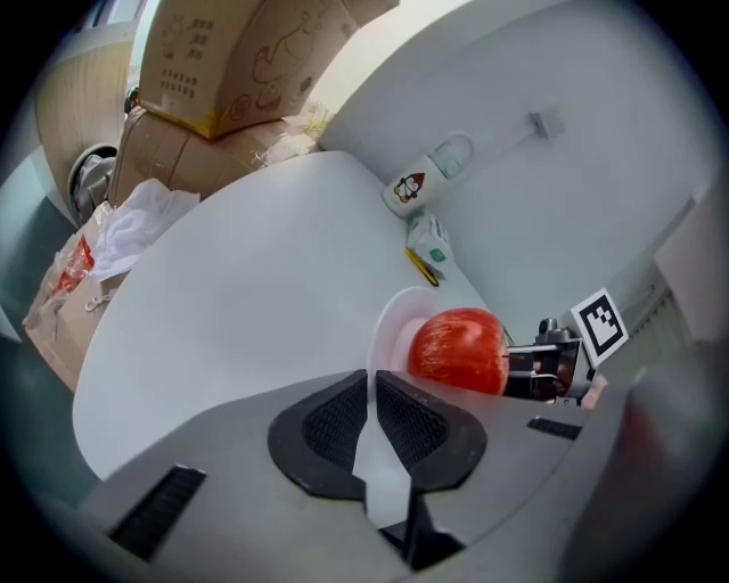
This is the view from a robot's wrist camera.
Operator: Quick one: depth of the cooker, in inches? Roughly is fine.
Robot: I can't see the cooker here.
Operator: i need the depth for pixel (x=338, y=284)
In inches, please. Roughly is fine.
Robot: Approx. 7 inches.
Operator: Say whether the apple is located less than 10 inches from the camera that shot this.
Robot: Yes.
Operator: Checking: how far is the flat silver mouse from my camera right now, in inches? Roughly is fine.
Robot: I can't spot any flat silver mouse.
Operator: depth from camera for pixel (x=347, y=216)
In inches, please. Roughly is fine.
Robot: Approx. 10 inches.
